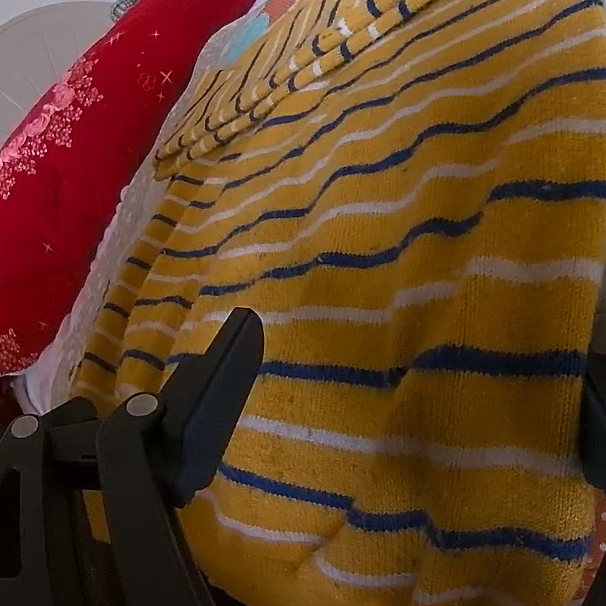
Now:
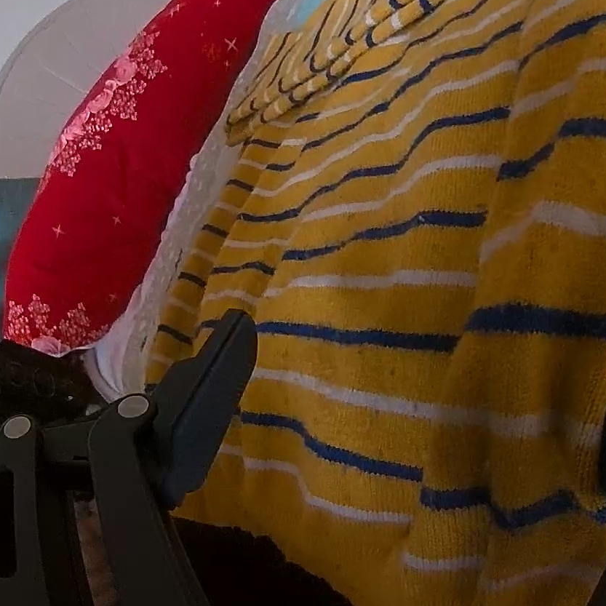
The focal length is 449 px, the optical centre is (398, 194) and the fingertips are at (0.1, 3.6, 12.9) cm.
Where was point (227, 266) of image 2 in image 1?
[149, 299]
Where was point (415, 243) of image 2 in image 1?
[313, 282]
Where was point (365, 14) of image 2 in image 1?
[290, 58]
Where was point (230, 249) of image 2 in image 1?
[152, 282]
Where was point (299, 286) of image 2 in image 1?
[212, 321]
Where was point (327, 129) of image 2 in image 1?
[247, 171]
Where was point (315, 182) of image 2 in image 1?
[233, 222]
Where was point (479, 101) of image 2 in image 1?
[383, 151]
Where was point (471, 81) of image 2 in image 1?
[376, 131]
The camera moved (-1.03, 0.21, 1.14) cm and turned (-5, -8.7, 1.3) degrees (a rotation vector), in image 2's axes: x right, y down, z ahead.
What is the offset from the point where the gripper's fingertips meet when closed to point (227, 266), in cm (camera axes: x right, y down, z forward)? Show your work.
Match in image 1: (149, 299)
Lens distortion: too large to triangulate
Estimated depth ≈ 25.6 cm
Right of the camera ≈ -10.4 cm
Down from the camera ≈ 4.4 cm
From the fingertips = (right, down, depth) − fingertips = (-10.4, 4.4, 25.6) − (0.1, 3.6, 12.9) = (-10.5, 0.8, 12.7) cm
Between the fingers? no
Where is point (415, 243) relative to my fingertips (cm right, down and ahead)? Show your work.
Match in image 1: (313, 282)
Lens distortion: small
With the camera's turn undone = (313, 282) rotated by (5, 8.7, -1.3) degrees = (384, 242)
Disparity in x = 384 − 415 = -31 px
Pixels from centre = 384 − 398 = -14 px
Depth = (focal length × move right − pixels from centre × move ahead) / disparity = (449 × (-1.03) − (-14) × 1.14) / (-31) = (-462.47 − (-15.96)) / (-31) = -446.51 / (-31) = 14.4 cm
Right of the camera = (x − centre x) × depth / focal length = (415 − 398) × 14.4 / 449 = 0.5 cm
Down from the camera = (y − centre y) × depth / focal length = (243 − 194) × 14.4 / 449 = 1.6 cm
From the fingertips = (right, down, depth) − fingertips = (0.5, 1.6, 14.4) − (0.1, 3.6, 12.9) = (0.4, -2.0, 1.5) cm
Between the fingers? no
